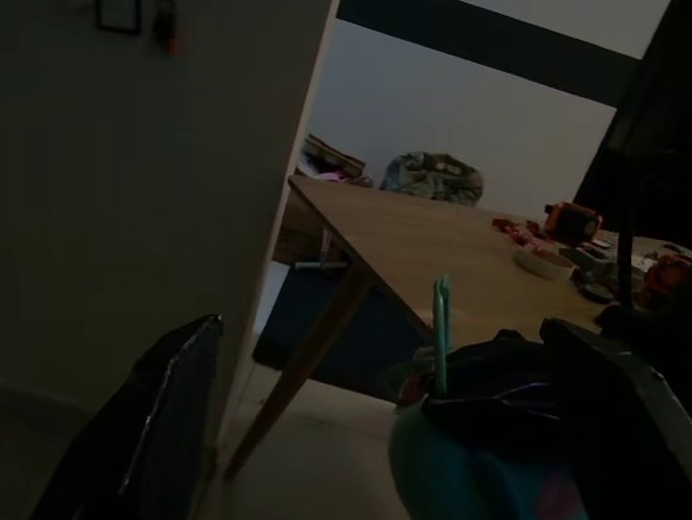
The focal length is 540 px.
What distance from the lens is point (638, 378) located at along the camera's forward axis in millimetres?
79

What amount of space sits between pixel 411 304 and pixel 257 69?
1.615 feet

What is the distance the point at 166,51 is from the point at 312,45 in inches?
9.04

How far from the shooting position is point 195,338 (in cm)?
9.4

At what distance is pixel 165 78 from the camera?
0.87 m

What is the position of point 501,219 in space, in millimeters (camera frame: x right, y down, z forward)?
(293, -75, 1011)

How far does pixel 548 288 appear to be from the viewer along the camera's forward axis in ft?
2.59

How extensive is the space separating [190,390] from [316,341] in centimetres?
87.2

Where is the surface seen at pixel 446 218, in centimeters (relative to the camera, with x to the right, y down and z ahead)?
(17.9, -7.4, 95.9)

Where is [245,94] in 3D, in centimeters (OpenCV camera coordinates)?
(-16.0, -26.6, 87.6)

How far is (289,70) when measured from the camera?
34.17 inches

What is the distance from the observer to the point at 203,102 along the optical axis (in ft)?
2.88

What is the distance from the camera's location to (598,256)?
2.850 ft

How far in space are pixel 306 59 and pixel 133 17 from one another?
0.27 meters

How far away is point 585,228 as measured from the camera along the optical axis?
3.347 feet

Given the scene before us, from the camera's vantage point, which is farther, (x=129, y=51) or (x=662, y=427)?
(x=129, y=51)

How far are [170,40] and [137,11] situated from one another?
0.205 feet

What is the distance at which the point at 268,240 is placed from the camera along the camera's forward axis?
950mm

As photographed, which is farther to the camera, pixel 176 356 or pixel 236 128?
pixel 236 128

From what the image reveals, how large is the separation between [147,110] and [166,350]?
884 mm
